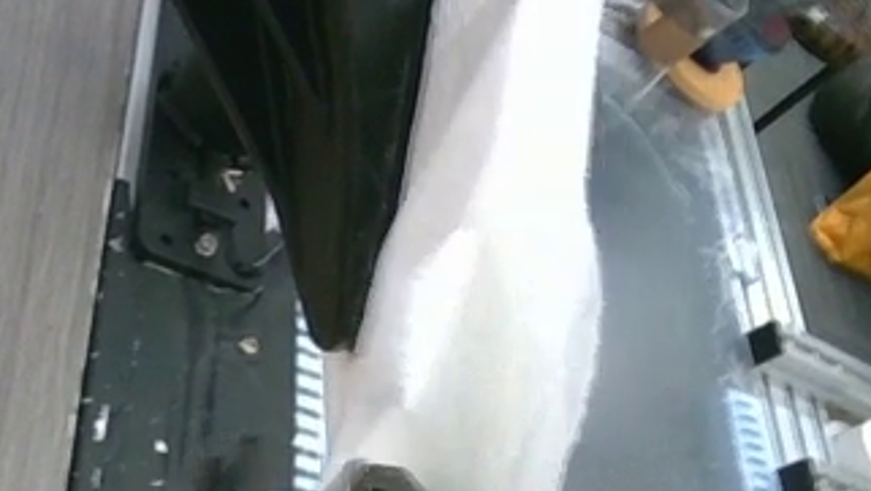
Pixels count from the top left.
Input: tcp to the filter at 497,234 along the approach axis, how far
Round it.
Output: 2 centimetres.
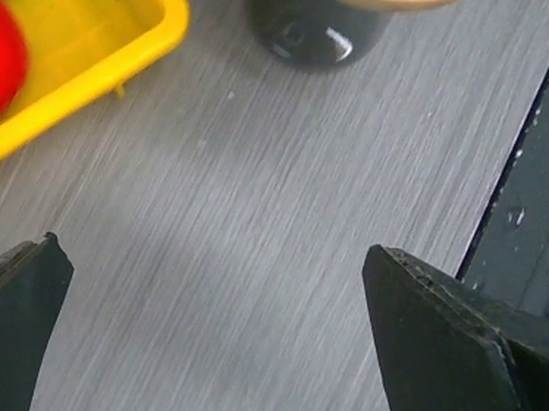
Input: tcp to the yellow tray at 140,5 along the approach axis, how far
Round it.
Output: 20 centimetres.
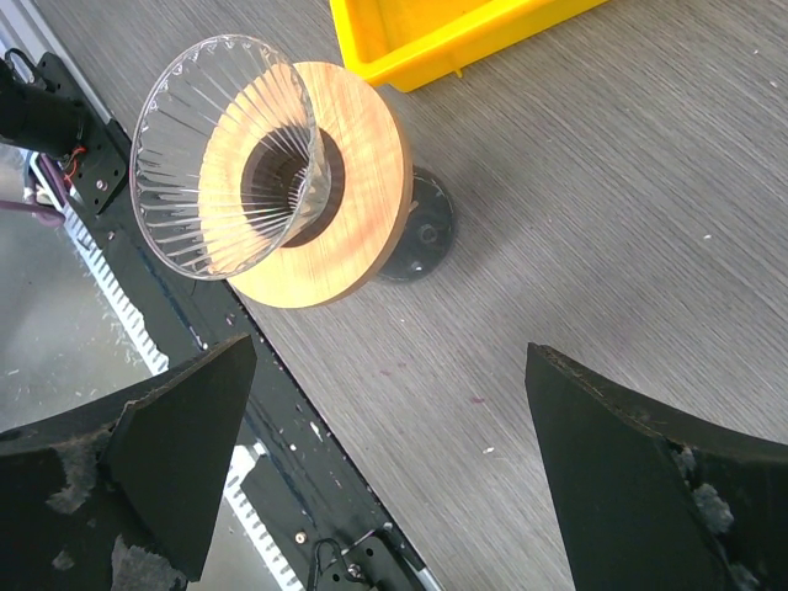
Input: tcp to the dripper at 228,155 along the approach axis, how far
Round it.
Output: 13 centimetres.
